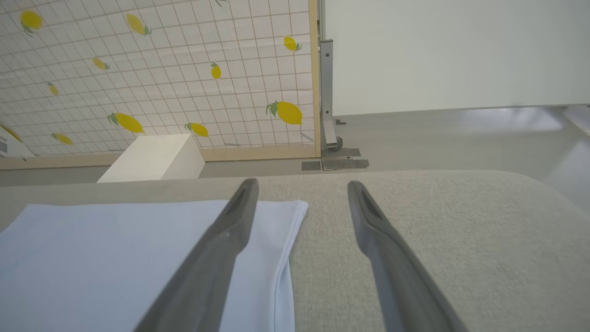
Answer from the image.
The lemon-patterned panel at pixel column 162, row 69 to the spot at pixel column 169, row 96, how far?
0.089 m.

The spot at pixel column 310, row 132 to the spot at pixel column 141, row 132, how far?
0.641 m.

The spot at pixel column 457, row 22 to the spot at pixel column 76, row 306, how far?
1.071 m.

The spot at pixel column 287, row 180 to the spot at pixel column 116, row 148, how far?
0.941 m.

The lemon-patterned panel at pixel column 162, row 69 — depth?
0.681 m.

what depth is the spot at pixel column 116, row 148 at
0.913 m.

Next: depth of the spot at pixel column 141, row 132 minus depth of the spot at pixel column 457, row 22.
0.142 m.

